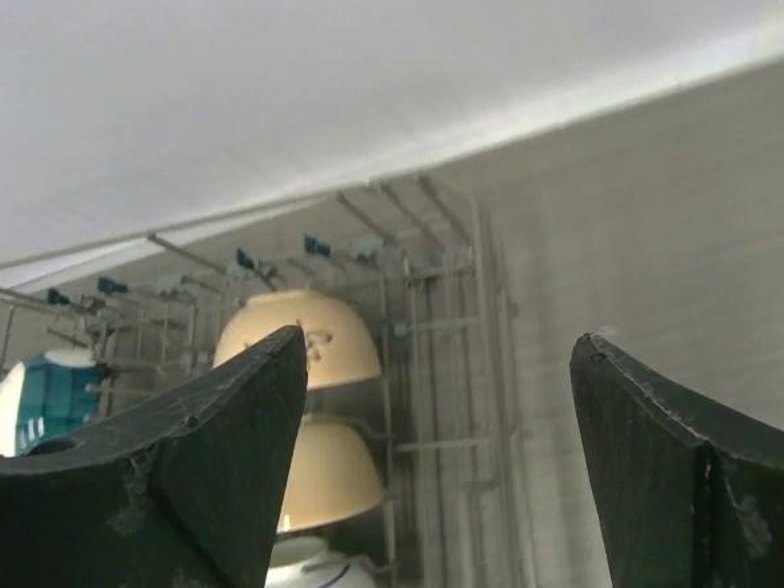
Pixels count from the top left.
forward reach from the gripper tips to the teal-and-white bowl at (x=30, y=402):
0.118 meters
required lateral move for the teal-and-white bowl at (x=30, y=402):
left
